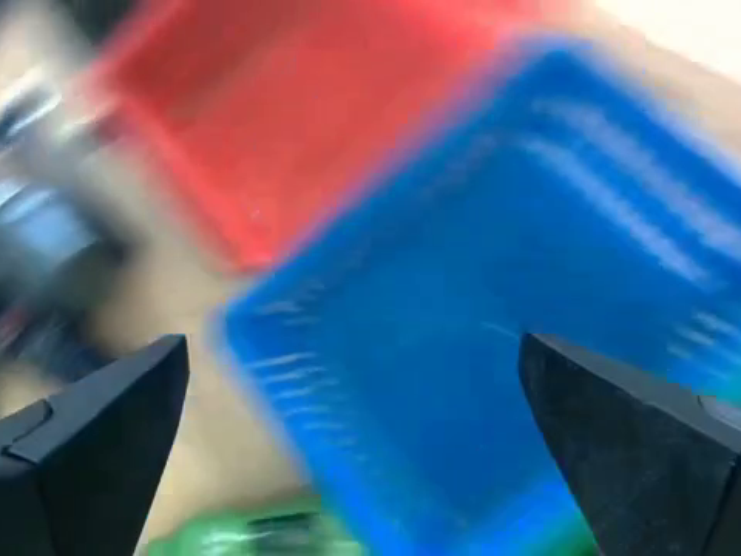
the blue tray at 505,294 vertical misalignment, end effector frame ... 23 millimeters down
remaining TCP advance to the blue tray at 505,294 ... 95 millimeters
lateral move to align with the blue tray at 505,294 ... 65 millimeters right
